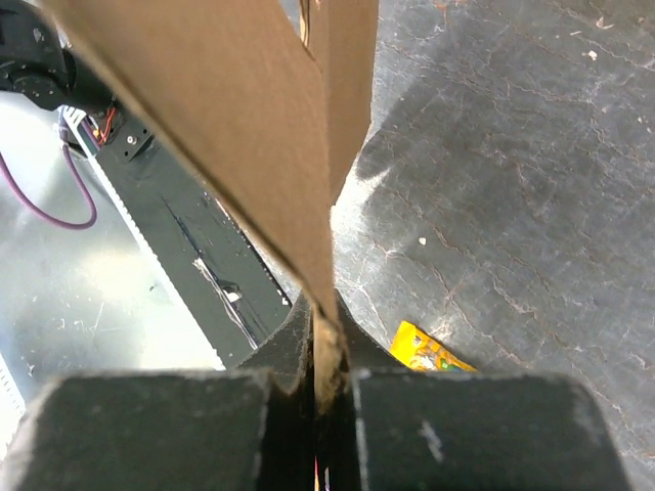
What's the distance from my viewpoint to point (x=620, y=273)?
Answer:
~12.6 in.
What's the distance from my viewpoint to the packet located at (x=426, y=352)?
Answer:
~14.4 in.
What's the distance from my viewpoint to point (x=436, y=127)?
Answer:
~14.5 in.
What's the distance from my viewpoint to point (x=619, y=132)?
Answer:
~12.5 in.
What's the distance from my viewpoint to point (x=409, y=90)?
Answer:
~14.8 in.
